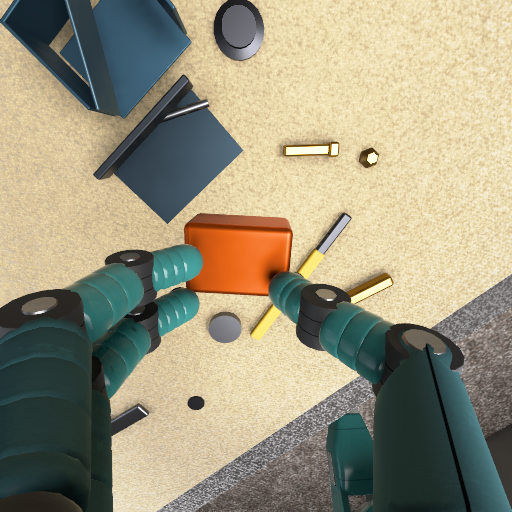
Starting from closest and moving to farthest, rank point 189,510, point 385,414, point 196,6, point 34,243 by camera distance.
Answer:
point 385,414 < point 196,6 < point 34,243 < point 189,510

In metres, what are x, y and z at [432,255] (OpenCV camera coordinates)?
(0.229, -0.001, 0.363)

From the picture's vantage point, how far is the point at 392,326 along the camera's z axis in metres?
0.087

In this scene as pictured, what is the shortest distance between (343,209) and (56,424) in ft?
1.090

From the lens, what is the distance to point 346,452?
682 mm

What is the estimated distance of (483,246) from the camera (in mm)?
363

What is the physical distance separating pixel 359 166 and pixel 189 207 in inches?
7.88

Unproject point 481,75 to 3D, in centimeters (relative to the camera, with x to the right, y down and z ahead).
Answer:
(23.5, -18.8, 29.2)

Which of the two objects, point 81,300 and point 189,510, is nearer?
point 81,300

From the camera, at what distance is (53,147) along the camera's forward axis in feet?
0.971

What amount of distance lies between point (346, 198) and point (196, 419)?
40.2 centimetres

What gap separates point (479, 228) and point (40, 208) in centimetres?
52.7

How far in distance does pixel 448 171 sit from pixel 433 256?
10.6cm

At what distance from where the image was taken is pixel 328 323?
0.094 meters

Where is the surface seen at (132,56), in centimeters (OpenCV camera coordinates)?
(-11.8, -19.0, 26.7)

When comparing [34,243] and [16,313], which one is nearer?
[16,313]

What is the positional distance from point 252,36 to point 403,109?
172mm

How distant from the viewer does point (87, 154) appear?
300 millimetres

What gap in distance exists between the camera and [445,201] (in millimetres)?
338

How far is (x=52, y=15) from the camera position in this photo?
223mm

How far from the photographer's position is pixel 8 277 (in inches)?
13.58

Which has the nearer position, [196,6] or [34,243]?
[196,6]

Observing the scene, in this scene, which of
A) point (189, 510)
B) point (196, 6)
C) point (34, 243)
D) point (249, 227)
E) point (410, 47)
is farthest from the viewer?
point (189, 510)
